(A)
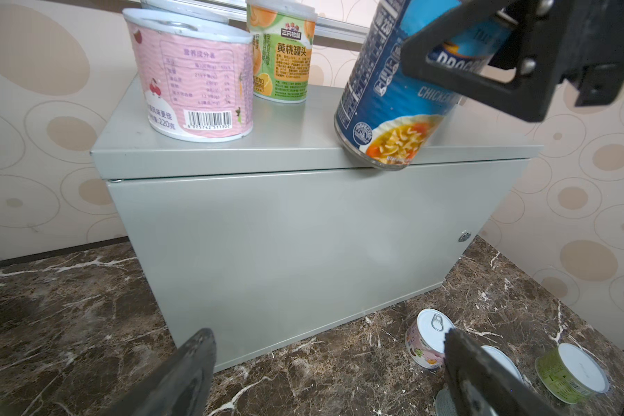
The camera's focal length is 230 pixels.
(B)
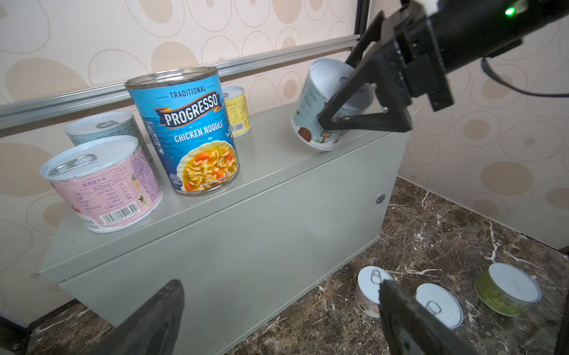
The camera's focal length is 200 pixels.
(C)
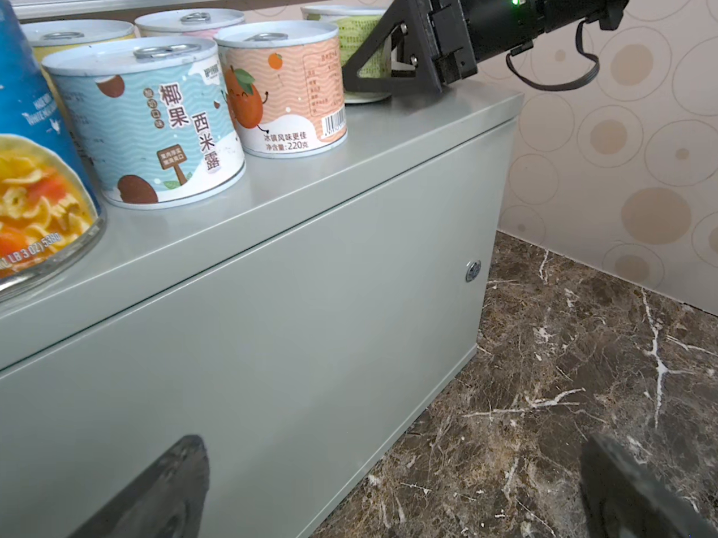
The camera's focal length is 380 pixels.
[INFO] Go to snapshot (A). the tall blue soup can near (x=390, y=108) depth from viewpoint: 16 cm
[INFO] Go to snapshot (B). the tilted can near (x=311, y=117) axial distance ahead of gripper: 17 cm
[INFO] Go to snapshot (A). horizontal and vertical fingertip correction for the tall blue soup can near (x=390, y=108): Right: 4 cm, then up: 7 cm
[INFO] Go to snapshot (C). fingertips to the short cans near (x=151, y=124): Left: 11 cm, then up: 5 cm, then forward: 11 cm
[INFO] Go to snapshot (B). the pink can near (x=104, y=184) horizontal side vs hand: Left
